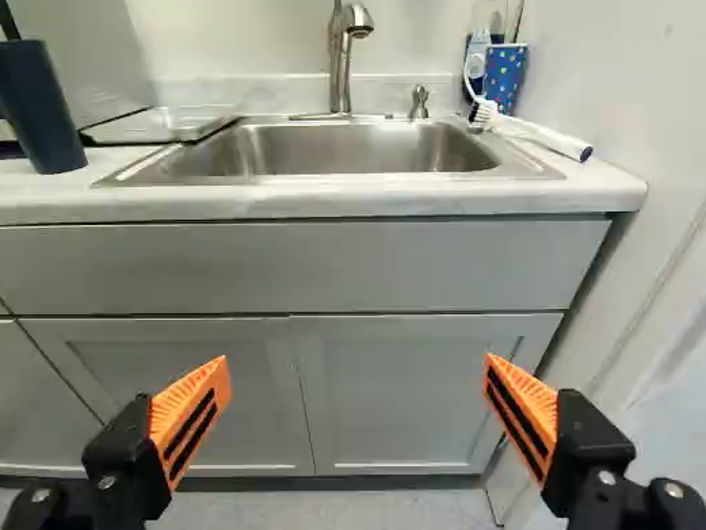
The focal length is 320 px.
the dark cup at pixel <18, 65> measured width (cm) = 7.8
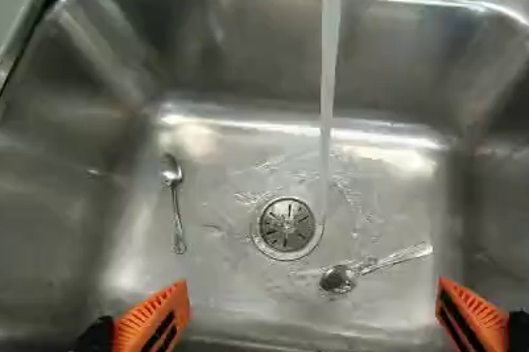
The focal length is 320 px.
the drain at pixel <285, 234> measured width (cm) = 9.9
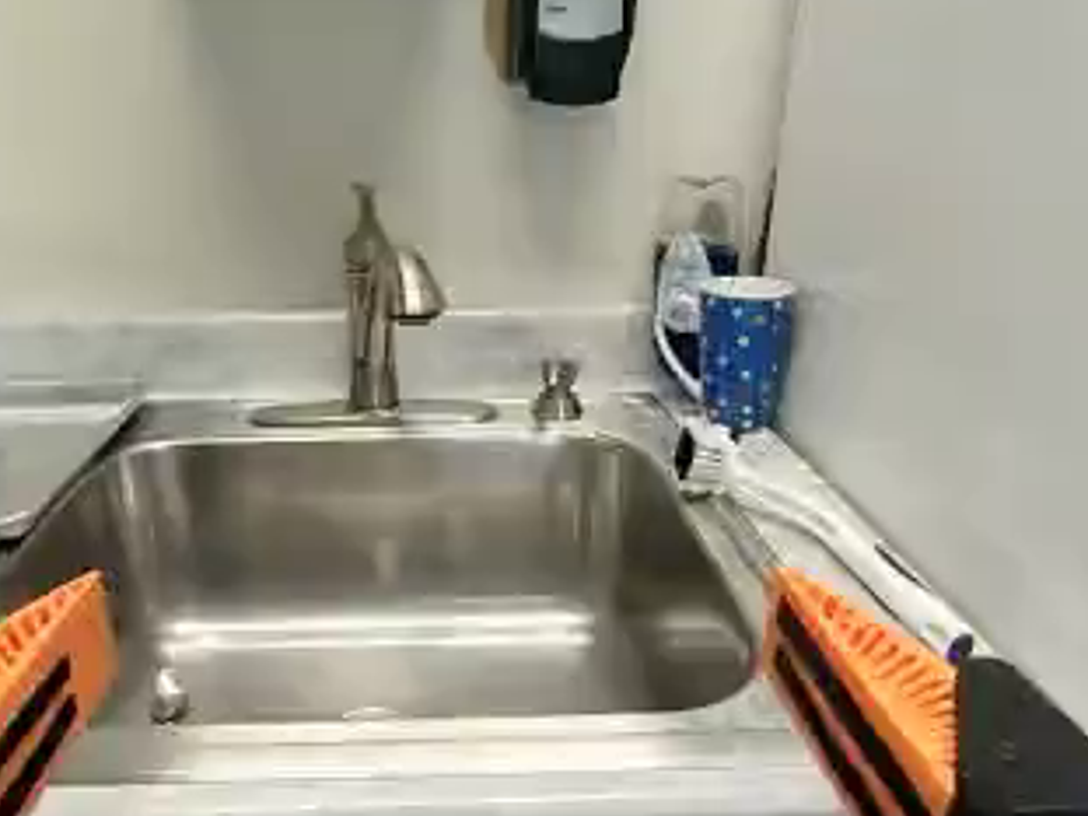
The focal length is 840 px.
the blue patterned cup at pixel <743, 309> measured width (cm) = 8.1
